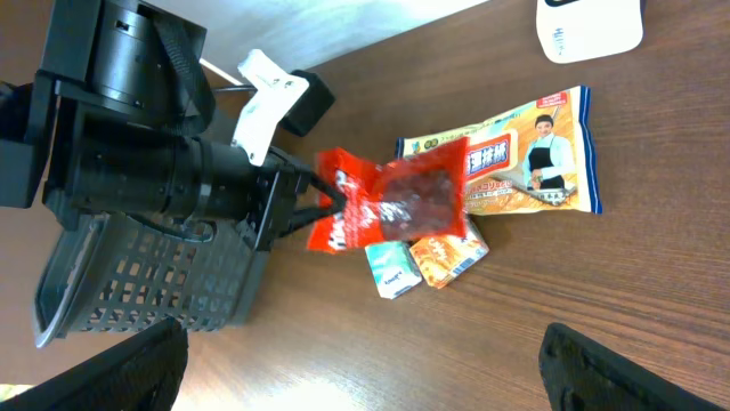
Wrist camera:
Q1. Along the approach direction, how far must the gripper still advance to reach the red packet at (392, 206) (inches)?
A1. 8.7

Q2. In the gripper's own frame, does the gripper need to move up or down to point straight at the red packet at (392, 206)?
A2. down

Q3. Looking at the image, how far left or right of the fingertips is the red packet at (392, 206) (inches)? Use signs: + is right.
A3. 1.0

